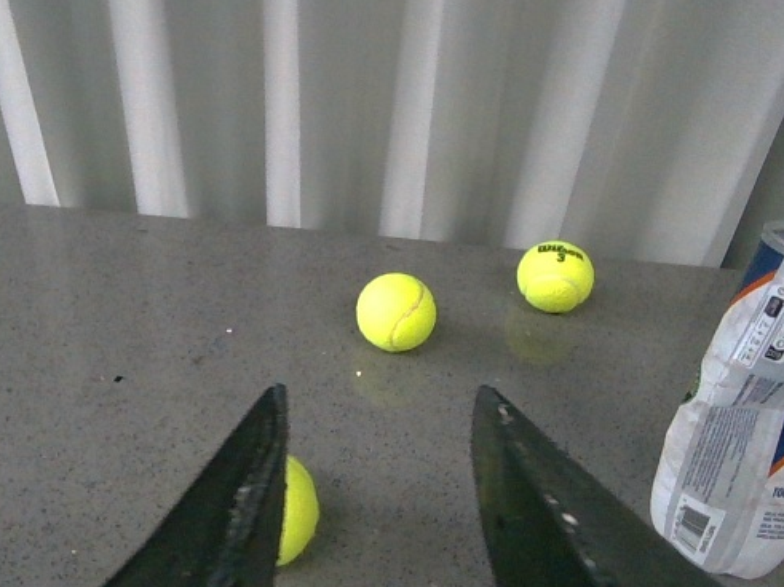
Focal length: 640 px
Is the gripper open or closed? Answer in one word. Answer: Open
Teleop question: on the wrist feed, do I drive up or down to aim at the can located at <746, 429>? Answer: Down
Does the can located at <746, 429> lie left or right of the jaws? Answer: Right
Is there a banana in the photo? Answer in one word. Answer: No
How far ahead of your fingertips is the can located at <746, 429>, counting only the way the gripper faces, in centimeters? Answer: Around 16.3 centimetres
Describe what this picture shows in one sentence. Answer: Three yellow-green tennis balls and a crumpled white package with blue and orange markings sit on a dark speckled surface in front of a pale ridged backdrop, with two dark gripper fingers in the foreground.
